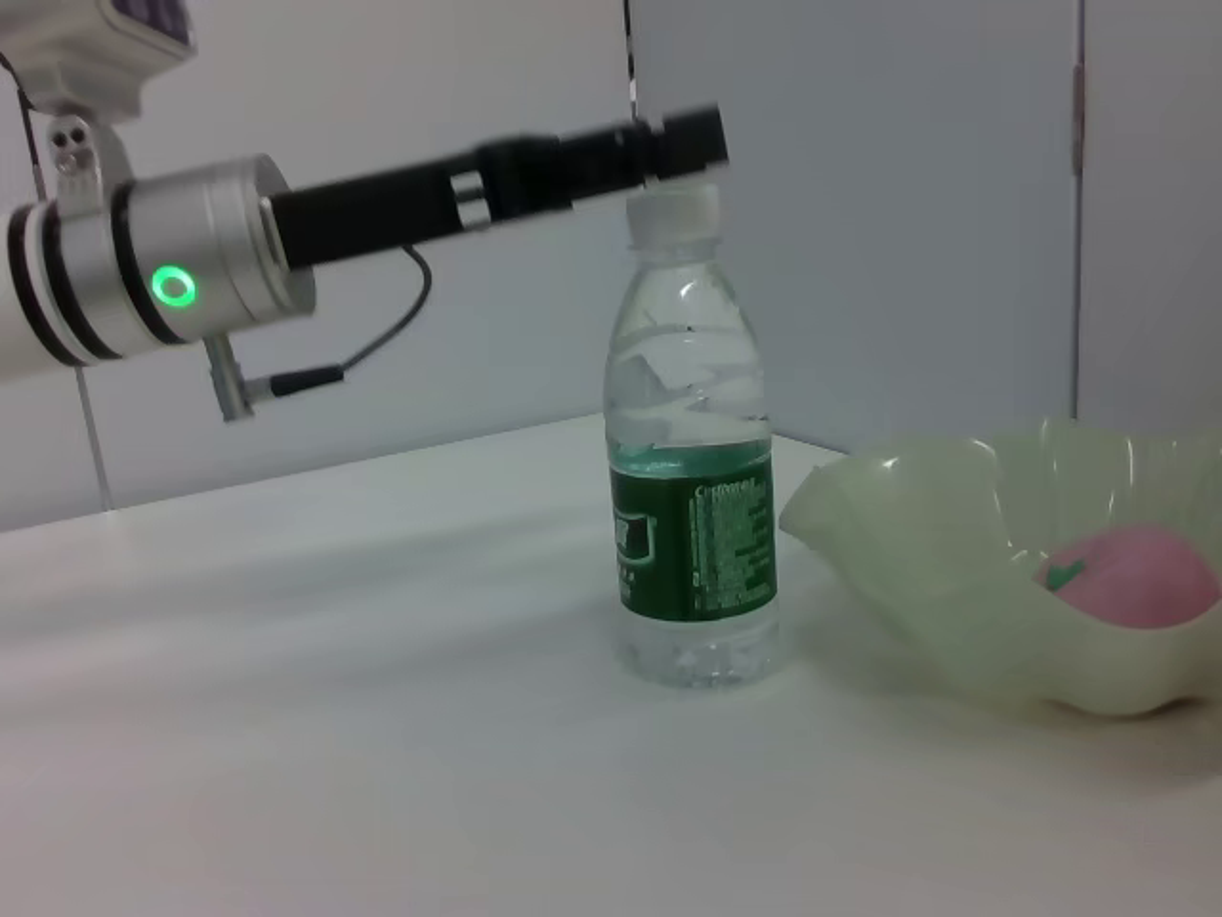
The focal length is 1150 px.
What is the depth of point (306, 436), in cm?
81.1
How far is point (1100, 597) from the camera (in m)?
0.378
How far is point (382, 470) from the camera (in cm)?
78.6
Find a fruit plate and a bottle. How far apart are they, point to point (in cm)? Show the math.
Fruit plate: at (940, 530), depth: about 50.2 cm
Bottle: at (690, 434), depth: about 39.5 cm
Gap in the image plane: about 12.1 cm
Depth gap = 50.2 - 39.5 = 10.7 cm
Total distance = sqrt(gap in the image plane^2 + depth gap^2) = sqrt(12.1^2 + 10.7^2) = 16.2 cm
